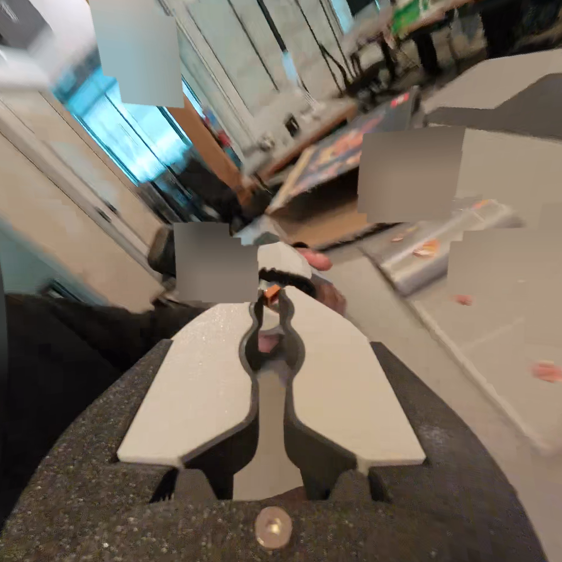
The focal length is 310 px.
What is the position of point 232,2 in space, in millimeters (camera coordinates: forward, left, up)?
(5476, 787, 4403)

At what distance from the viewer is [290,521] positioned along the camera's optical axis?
0.154 feet

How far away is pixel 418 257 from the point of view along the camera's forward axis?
33.0cm

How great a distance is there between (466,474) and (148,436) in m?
0.066

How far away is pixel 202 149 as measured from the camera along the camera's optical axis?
2.945m

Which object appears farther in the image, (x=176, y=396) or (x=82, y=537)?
(x=176, y=396)

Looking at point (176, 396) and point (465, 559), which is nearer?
point (465, 559)

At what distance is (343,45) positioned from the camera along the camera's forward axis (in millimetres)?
5023

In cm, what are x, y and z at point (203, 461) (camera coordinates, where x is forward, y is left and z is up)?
(6.1, 1.6, -3.8)

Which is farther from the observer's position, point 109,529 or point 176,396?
point 176,396

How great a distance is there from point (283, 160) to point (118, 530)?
1.935m

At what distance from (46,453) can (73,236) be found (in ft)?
10.309

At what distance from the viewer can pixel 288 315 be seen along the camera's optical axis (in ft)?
0.358

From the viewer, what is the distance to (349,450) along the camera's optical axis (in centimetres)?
6.2

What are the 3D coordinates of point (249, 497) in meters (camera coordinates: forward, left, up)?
(0.268, 0.030, -0.202)

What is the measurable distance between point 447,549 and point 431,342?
0.879ft

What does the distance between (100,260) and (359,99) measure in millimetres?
3547

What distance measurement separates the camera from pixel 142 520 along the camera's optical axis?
4.5 centimetres

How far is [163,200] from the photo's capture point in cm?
184.5

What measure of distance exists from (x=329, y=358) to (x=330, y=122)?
6.286 feet

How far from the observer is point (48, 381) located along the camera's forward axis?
297 mm
